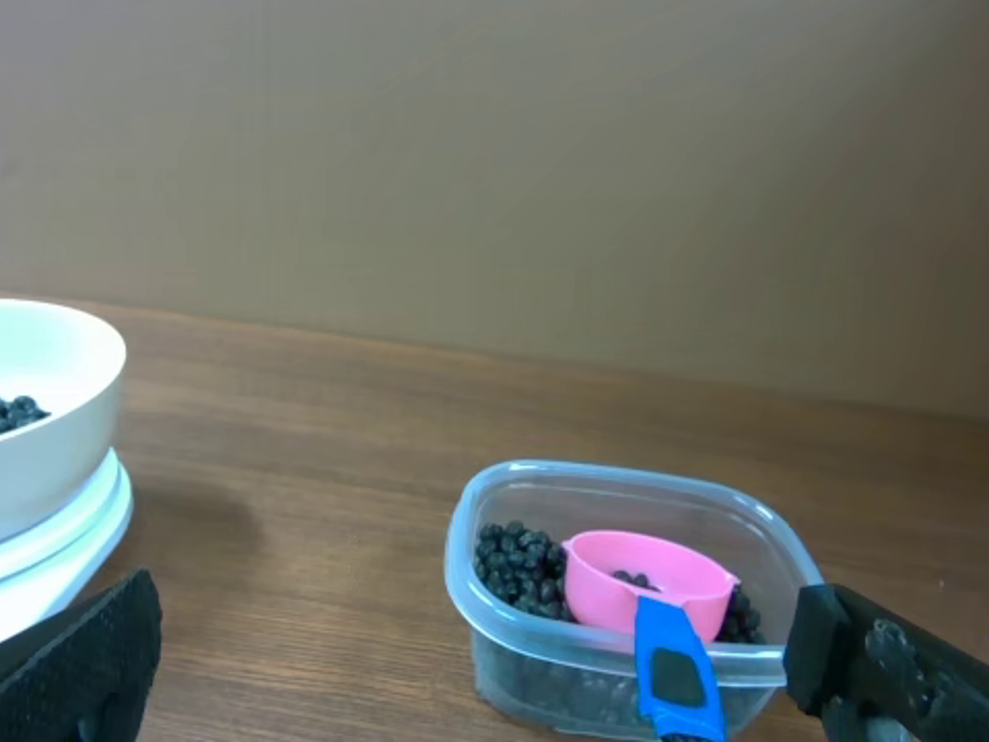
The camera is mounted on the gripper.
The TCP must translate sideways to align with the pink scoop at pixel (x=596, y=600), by 46 mm to the right.
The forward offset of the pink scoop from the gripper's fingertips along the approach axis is 143 mm.
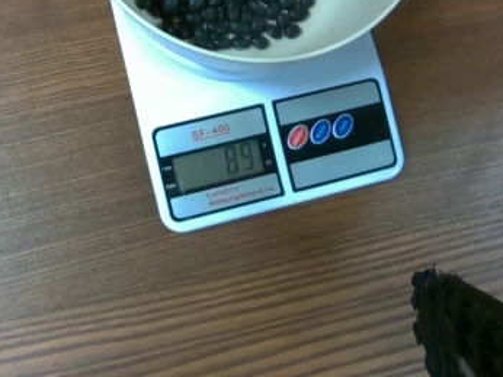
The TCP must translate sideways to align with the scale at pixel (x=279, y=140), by 42 mm to the right.
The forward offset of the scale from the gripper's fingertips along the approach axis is 178 mm.
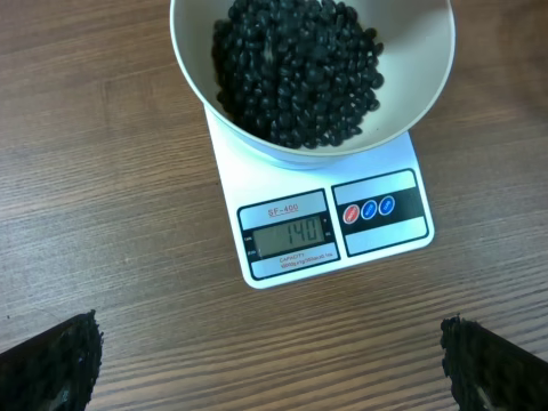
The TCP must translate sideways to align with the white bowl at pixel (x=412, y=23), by 90 mm to the right.
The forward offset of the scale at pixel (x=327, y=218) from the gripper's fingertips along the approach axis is 177 mm.
